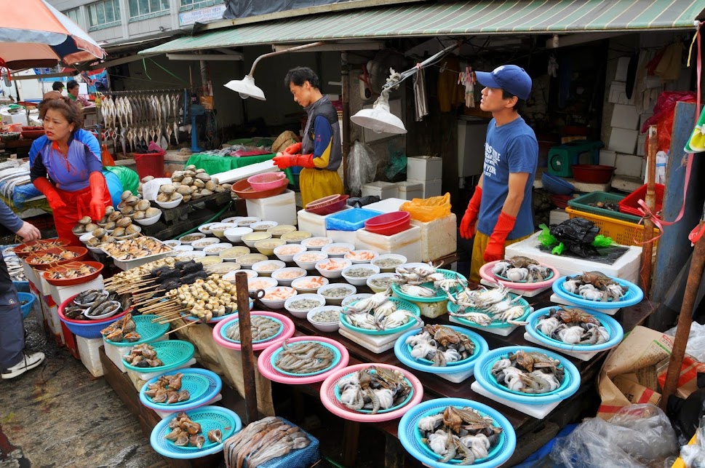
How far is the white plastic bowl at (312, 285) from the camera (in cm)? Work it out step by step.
Edges: (291, 284), (328, 283)
True span ~ 29.7 cm
Apparent span = sqrt((328 - 291)**2 + (284 - 283)**2) = 37 px
Focal length ~ 490 px
Depth = focal length * true span / apparent span = 490 * 29.7 / 37 = 393.3 cm
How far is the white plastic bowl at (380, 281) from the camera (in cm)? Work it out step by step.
Edges: (366, 285), (395, 278)
True span ~ 22.1 cm
Apparent span = sqrt((395 - 366)**2 + (285 - 278)**2) = 30 px
Depth = focal length * true span / apparent span = 490 * 22.1 / 30 = 361.0 cm
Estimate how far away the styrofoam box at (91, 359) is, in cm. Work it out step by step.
Edges: (93, 338), (94, 377)
True span ~ 35.5 cm
Apparent span = sqrt((94 - 93)**2 + (377 - 338)**2) = 39 px
Depth = focal length * true span / apparent span = 490 * 35.5 / 39 = 446.0 cm
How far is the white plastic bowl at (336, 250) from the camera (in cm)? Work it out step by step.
Edges: (321, 249), (353, 250)
True span ~ 29.3 cm
Apparent span = sqrt((353 - 321)**2 + (250 - 249)**2) = 32 px
Depth = focal length * true span / apparent span = 490 * 29.3 / 32 = 448.7 cm
